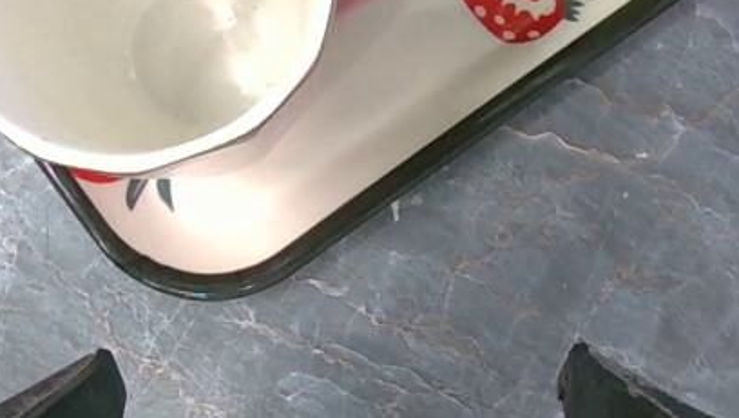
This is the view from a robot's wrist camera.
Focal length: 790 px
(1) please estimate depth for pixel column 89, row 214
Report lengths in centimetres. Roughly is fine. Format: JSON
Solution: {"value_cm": 25}
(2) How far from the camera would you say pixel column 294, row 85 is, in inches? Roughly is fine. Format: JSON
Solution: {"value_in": 6}
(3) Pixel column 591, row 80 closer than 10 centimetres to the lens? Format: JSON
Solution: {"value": false}
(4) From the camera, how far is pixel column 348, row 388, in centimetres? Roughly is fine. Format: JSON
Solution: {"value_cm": 27}
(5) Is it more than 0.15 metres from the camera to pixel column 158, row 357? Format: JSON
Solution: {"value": true}
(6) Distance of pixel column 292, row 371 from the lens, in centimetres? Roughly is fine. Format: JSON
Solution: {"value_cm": 27}
